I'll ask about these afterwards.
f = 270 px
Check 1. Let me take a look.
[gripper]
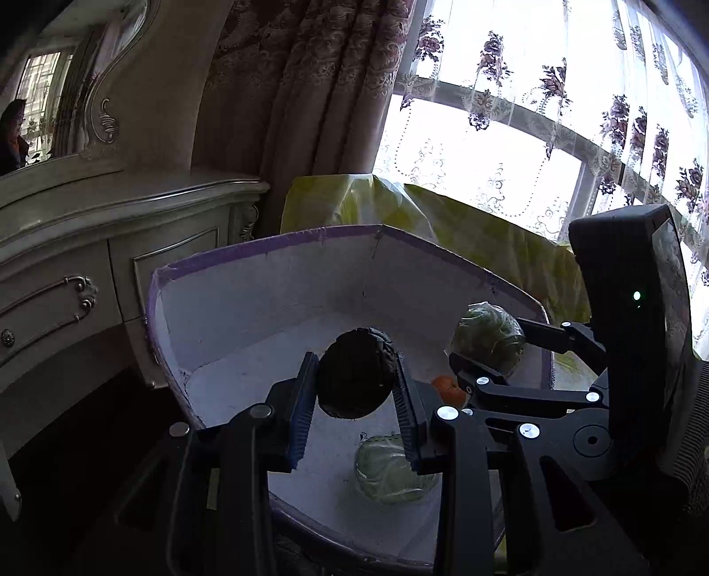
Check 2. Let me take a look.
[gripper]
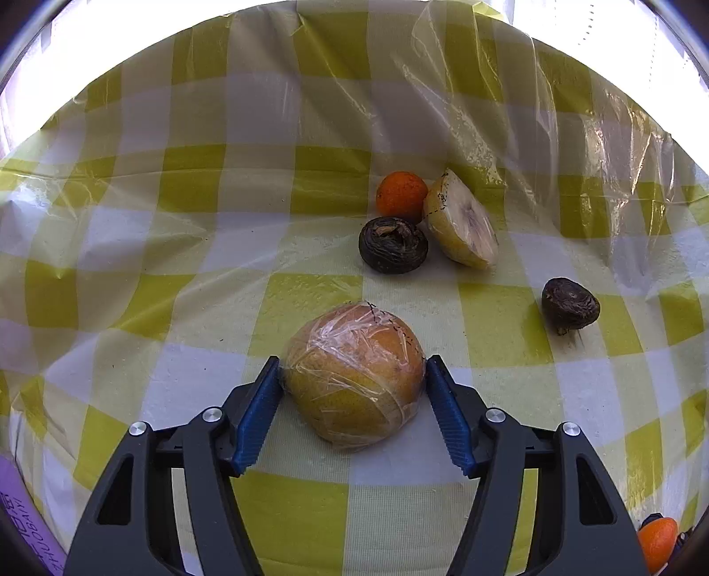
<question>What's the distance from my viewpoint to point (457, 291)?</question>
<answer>15.7 cm</answer>
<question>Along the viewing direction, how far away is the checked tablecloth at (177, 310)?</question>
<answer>14.5 cm</answer>
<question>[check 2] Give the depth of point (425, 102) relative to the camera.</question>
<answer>15.1 cm</answer>
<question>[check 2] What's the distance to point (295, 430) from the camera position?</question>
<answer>11.0 cm</answer>
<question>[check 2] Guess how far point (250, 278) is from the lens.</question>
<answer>16.2 cm</answer>
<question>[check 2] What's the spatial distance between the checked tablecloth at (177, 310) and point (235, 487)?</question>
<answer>11.0 cm</answer>
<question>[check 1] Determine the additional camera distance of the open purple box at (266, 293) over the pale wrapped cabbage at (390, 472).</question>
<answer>12.1 cm</answer>
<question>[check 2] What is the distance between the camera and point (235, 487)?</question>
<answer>9.1 cm</answer>
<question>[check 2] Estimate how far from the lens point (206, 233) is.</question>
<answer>18.4 cm</answer>
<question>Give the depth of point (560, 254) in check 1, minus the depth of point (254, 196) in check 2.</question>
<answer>35.0 cm</answer>
